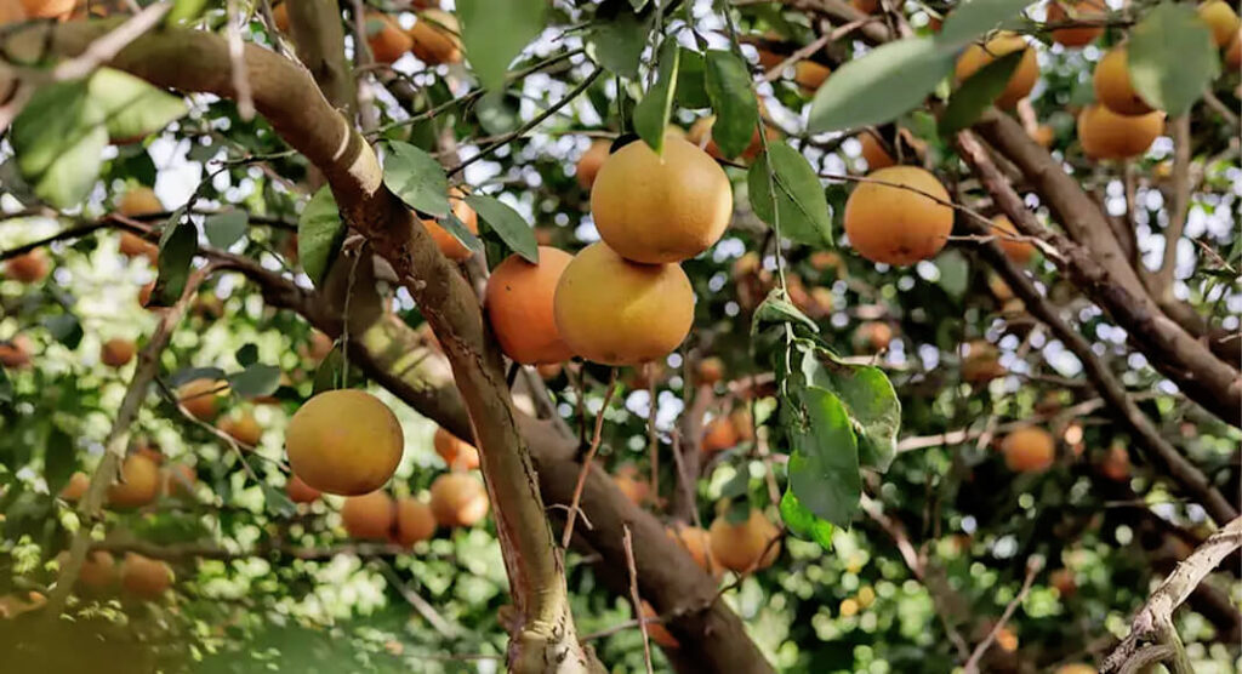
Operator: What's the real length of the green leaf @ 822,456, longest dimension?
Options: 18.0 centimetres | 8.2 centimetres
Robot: 8.2 centimetres
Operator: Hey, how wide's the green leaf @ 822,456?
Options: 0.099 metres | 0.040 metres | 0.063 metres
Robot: 0.040 metres
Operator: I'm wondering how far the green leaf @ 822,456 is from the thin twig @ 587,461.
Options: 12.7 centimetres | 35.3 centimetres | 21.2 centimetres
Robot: 35.3 centimetres
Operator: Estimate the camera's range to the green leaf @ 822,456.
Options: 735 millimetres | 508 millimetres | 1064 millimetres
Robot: 1064 millimetres
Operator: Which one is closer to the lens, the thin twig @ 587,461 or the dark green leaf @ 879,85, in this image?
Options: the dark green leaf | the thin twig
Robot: the dark green leaf
